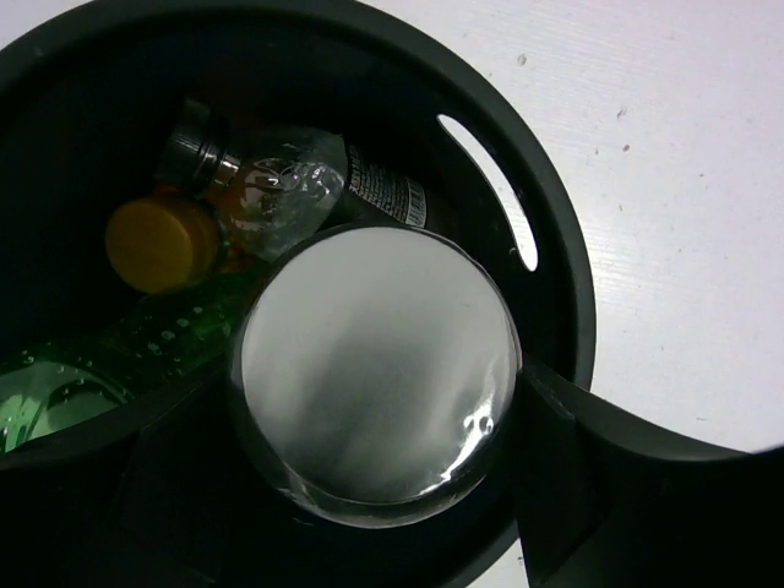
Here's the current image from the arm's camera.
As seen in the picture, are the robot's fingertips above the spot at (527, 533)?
Yes.

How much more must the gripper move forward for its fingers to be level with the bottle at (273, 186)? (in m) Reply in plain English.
Along the gripper's pointing direction, the bottle at (273, 186) lies ahead of the fingertips by 0.046 metres.

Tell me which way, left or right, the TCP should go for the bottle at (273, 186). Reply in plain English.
Aligning the TCP with the bottle at (273, 186) requires a shift to the left.

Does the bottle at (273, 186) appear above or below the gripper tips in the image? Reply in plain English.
The bottle at (273, 186) appears above the gripper tips in the image.

